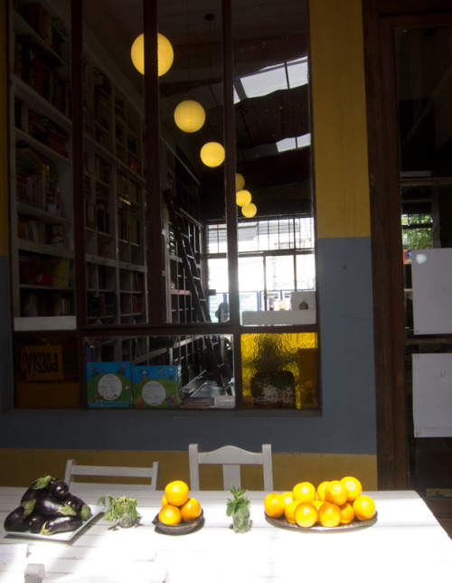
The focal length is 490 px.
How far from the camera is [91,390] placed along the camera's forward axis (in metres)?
3.13

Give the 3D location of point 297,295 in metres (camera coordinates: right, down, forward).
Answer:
(0.43, 0.02, 2.95)

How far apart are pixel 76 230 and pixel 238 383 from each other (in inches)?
55.8

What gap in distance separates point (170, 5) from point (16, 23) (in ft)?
3.65

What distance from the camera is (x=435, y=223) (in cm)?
287

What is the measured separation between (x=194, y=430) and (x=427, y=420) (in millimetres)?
1361

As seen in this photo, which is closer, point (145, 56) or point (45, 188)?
point (145, 56)

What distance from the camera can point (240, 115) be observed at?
3053 mm

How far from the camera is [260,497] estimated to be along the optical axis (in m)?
2.04

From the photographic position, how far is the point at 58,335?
10.4 feet

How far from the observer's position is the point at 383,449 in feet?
9.25

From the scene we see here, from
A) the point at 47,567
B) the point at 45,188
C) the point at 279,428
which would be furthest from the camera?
the point at 45,188

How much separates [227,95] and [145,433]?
2139 mm

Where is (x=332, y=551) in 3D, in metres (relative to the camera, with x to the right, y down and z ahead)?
(0.34, 0.84, 1.58)

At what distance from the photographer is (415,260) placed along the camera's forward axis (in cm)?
288

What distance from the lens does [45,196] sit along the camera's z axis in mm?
3961

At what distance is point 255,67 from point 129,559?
2.79 metres

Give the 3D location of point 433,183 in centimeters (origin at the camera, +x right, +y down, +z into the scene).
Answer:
(123, -64, 289)

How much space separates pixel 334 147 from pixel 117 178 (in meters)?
3.03

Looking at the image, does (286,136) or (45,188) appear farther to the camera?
(45,188)

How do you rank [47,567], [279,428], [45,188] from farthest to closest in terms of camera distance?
[45,188]
[279,428]
[47,567]

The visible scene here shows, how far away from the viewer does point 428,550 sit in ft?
5.19

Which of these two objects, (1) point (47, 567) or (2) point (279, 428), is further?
(2) point (279, 428)
